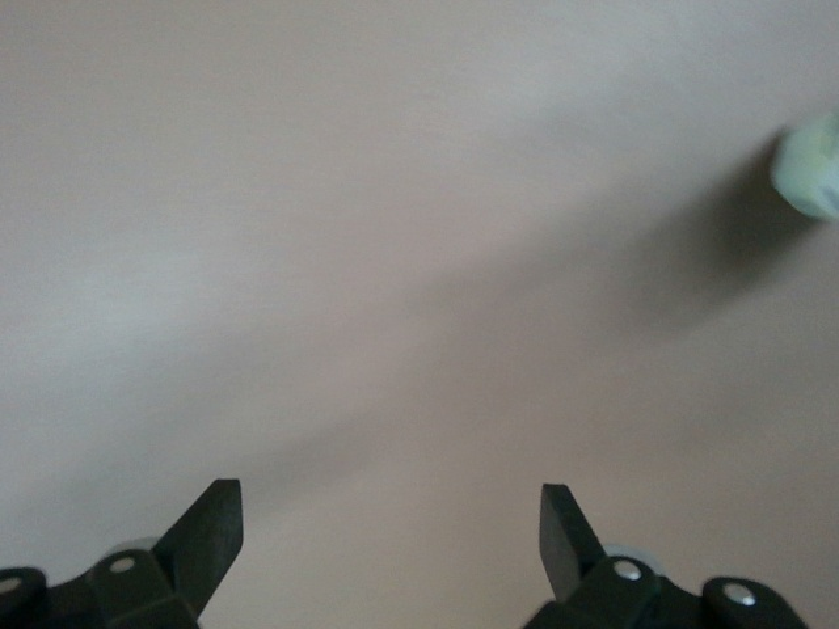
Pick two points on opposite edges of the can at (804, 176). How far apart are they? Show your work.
True span ≈ 5.9 cm
Opposite edges: (804, 123), (804, 214)
Span in pixels = 214 - 123 = 91 px
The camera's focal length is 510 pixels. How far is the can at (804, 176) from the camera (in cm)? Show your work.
Distance from the camera = focal length * true span / span in pixels = 510 * 5.9 / 91 = 33.1 cm
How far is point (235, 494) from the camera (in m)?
0.15
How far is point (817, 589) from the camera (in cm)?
42.5
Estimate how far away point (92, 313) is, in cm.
34.4
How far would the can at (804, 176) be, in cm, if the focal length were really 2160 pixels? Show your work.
Distance from the camera = focal length * true span / span in pixels = 2160 * 5.9 / 91 = 140.0 cm
